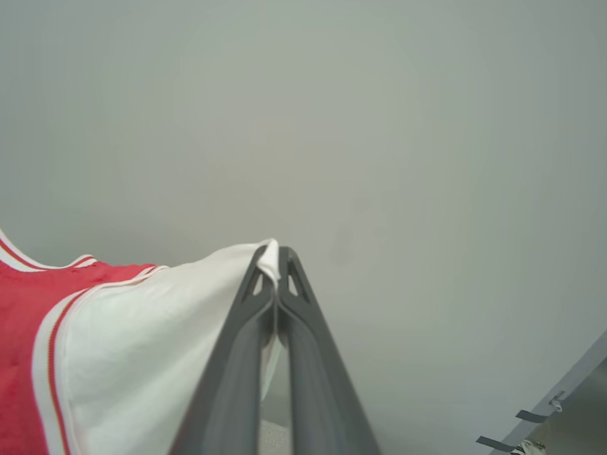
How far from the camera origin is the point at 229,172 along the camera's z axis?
47.0 centimetres

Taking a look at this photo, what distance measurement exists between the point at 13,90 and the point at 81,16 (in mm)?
214

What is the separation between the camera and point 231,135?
0.45 metres

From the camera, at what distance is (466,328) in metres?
0.51

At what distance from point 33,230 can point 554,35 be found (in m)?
0.92

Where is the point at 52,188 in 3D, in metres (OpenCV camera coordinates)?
(-0.496, -0.079, 0.552)

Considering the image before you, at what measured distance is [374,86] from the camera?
389mm

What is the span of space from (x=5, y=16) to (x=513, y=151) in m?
0.78

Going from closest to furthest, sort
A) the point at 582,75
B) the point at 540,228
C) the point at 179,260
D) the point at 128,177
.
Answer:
the point at 582,75 → the point at 540,228 → the point at 128,177 → the point at 179,260

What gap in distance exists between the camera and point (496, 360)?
1.709ft

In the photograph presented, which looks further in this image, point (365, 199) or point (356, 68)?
point (365, 199)

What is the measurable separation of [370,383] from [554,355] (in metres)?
0.28

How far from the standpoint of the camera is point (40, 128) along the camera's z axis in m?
0.50

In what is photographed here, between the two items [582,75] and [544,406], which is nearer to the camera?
[582,75]

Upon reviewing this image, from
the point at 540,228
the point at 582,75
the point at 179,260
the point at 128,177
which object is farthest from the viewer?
the point at 179,260

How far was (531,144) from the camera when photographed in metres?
0.39

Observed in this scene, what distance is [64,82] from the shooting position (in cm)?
45.9

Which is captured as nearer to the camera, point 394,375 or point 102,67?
point 102,67

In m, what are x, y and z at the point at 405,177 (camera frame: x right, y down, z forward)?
(0.133, -0.066, 0.428)

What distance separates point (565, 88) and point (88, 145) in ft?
2.20

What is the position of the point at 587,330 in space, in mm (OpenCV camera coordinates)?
(396, 145, 470)

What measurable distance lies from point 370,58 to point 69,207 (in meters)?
0.60

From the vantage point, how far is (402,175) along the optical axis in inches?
16.83
